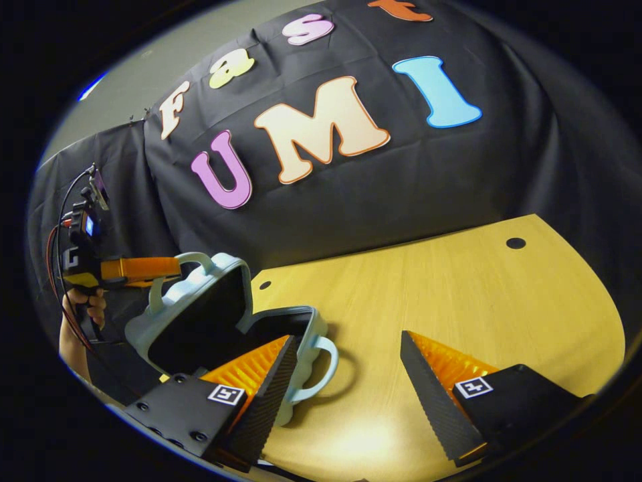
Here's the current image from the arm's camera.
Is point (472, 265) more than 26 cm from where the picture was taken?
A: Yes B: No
A
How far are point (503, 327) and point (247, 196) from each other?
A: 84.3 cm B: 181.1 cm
A
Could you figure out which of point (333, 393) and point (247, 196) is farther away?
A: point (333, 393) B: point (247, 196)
B
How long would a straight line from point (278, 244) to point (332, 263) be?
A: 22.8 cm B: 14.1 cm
A
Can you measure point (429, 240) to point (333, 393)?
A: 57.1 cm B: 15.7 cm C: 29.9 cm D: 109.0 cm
A
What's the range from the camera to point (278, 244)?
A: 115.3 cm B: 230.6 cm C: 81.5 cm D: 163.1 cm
C
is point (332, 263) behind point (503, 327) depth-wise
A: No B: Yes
B
